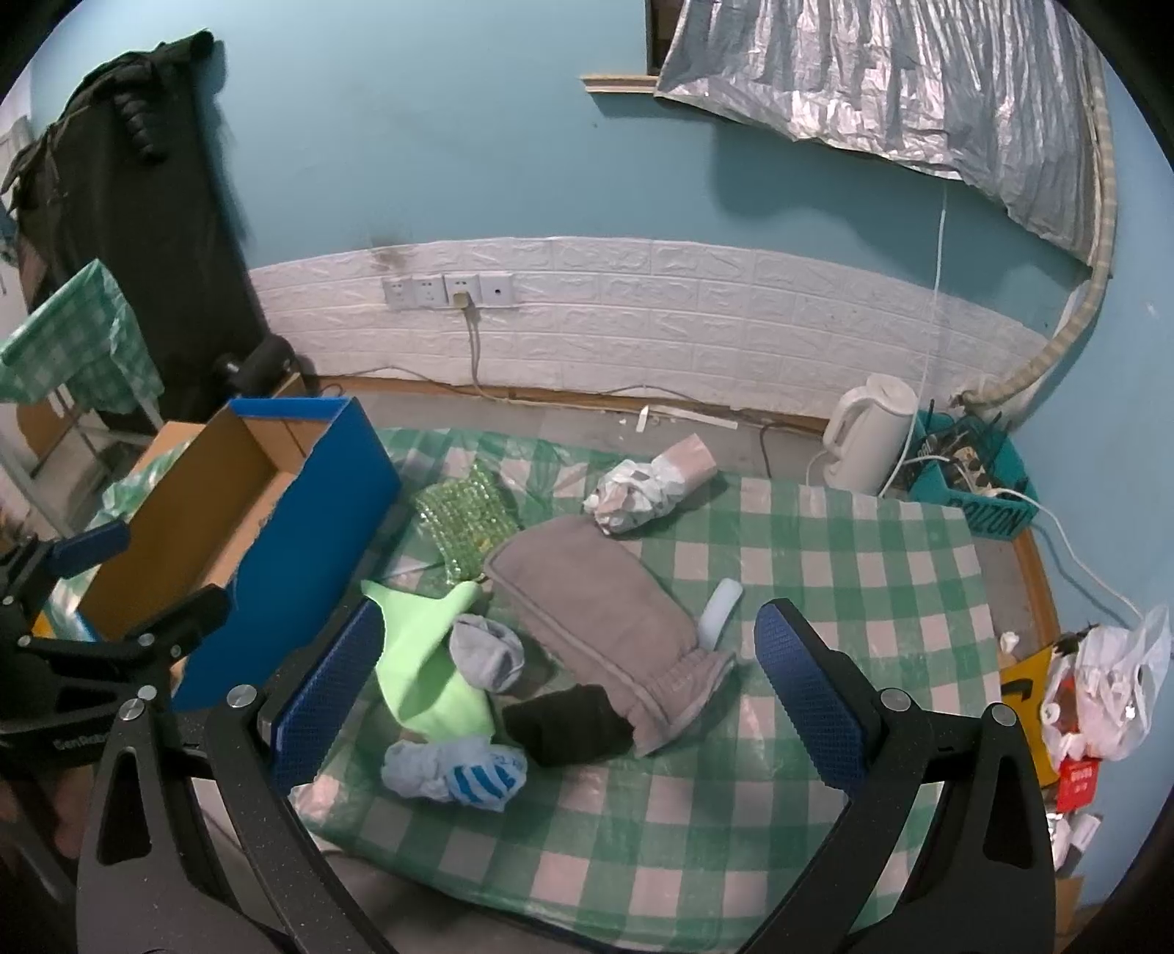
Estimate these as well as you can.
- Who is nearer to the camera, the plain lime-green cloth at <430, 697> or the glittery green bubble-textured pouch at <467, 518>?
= plain lime-green cloth
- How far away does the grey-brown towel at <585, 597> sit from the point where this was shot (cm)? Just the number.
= 31.4
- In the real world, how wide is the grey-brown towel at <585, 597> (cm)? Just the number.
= 8.8
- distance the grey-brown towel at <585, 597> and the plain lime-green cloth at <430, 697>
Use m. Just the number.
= 0.137
